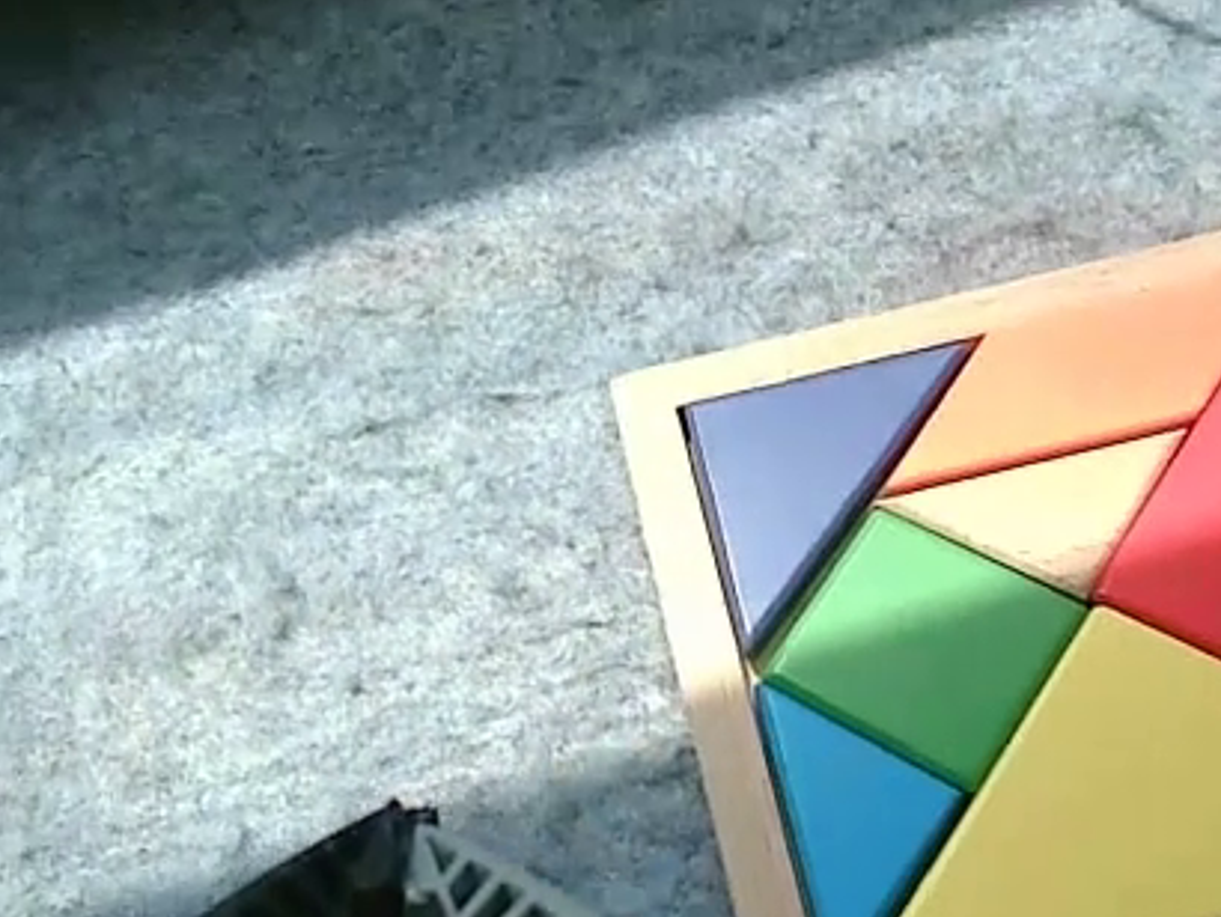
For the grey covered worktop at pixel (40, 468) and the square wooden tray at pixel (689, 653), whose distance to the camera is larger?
The grey covered worktop sits farther back.

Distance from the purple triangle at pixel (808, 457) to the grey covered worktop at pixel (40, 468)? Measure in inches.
Best guess: 6.0 in.

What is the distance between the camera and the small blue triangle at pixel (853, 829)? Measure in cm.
I'd estimate 20.0 cm.

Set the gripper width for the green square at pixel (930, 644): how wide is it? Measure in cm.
Around 3.6 cm, I'd say.

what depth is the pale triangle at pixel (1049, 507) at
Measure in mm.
217 mm, roughly.

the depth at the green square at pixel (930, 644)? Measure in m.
I'd estimate 0.210 m.

